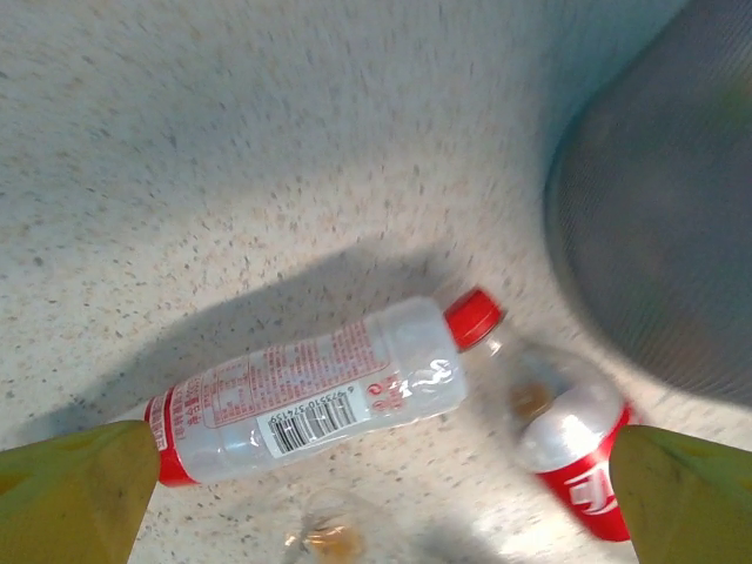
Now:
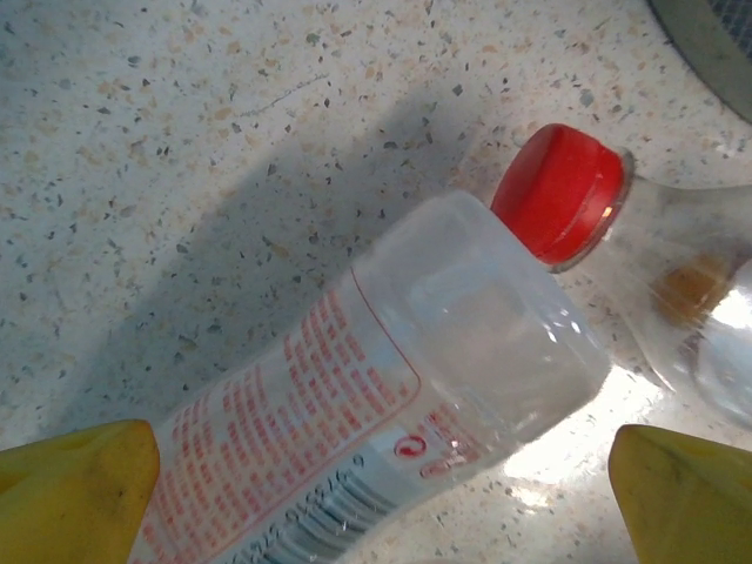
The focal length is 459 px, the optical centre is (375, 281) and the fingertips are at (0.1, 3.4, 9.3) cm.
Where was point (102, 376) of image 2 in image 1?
[206, 324]
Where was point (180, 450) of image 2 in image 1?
[267, 362]
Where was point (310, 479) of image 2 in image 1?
[326, 391]
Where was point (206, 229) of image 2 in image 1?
[296, 270]
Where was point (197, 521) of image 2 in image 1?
[268, 392]
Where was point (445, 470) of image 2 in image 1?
[384, 407]
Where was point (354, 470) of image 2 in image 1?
[346, 393]
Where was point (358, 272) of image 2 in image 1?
[376, 315]
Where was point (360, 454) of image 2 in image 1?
[352, 386]
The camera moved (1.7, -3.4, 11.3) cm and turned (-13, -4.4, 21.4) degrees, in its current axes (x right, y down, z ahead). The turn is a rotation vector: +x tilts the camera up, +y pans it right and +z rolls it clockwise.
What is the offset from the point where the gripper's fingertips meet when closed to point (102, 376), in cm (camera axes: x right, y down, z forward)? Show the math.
In image 1: (206, 324)
Lens distortion: small
Corrected for the turn = (206, 324) rotated by (13, 4.4, -21.4) degrees = (253, 273)
Parallax in x = 253 - 102 = 151 px
Pixels from centre = 253 - 375 = -122 px
Depth = (focal length · move right - pixels from centre · move ahead) / parallax = (459 · 1.7 - (-122) · 11.3) / 151 = (780.3 - (-1378.6)) / 151 = 2158.9 / 151 = 14.3 cm
Right of the camera = (x - centre x) · depth / focal length = (102 - 375) · 14.3 / 459 = -8.5 cm
Down from the camera = (y - centre y) · depth / focal length = (376 - 281) · 14.3 / 459 = 3.0 cm
Offset = (right, down, depth) - fingertips = (-8.5, 3.0, 14.3) - (0.1, 3.4, 9.3) = (-8.6, -0.4, 5.0) cm
Between the fingers? no
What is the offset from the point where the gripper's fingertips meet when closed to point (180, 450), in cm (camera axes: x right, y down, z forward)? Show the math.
In image 1: (267, 362)
Lens distortion: small
Corrected for the turn = (267, 362) rotated by (13, 4.4, -21.4) degrees = (322, 285)
Parallax in y = 285 - 450 = -165 px
Pixels from centre = 285 - 281 = 4 px
Depth = (focal length · move down - pixels from centre · move ahead) / parallax = (459 · (-3.4) - 4 · 11.3) / (-165) = (-1560.6 - 45.2) / (-165) = -1605.8 / (-165) = 9.7 cm
Right of the camera = (x - centre x) · depth / focal length = (180 - 375) · 9.7 / 459 = -4.1 cm
Down from the camera = (y - centre y) · depth / focal length = (450 - 281) · 9.7 / 459 = 3.6 cm
Offset = (right, down, depth) - fingertips = (-4.1, 3.6, 9.7) - (0.1, 3.4, 9.3) = (-4.2, 0.2, 0.4) cm
Between the fingers? maybe
